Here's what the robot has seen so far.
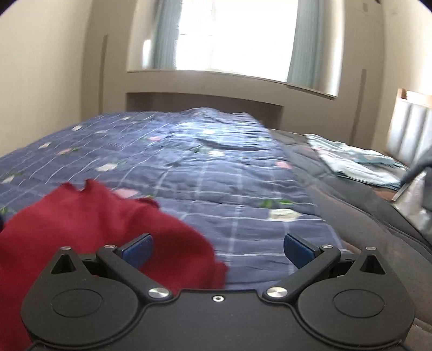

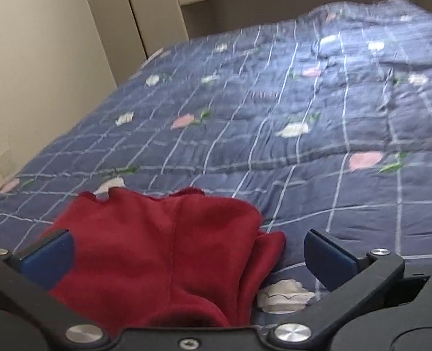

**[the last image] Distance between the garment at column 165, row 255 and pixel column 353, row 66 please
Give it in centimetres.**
About 53.9 cm apart.

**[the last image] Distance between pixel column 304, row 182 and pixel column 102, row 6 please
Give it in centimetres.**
I'd say 186.8 cm.

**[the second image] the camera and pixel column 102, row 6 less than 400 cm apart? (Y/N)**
Y

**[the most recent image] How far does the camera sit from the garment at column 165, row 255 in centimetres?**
Roughly 31.0 cm.

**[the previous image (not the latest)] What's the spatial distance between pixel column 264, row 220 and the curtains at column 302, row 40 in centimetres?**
They're about 220.3 cm apart.

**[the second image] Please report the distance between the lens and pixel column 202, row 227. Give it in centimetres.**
32.2 cm from the camera.

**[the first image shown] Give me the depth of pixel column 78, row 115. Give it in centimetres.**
It's roughly 155.0 cm from the lens.

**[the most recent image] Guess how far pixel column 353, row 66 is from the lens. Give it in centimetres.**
Looks like 64.2 cm.

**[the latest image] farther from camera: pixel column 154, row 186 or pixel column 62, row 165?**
It would be pixel column 62, row 165.

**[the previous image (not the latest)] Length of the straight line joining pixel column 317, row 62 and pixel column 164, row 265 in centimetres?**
~232.2 cm

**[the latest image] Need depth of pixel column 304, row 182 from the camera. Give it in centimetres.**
40.9 cm, roughly.

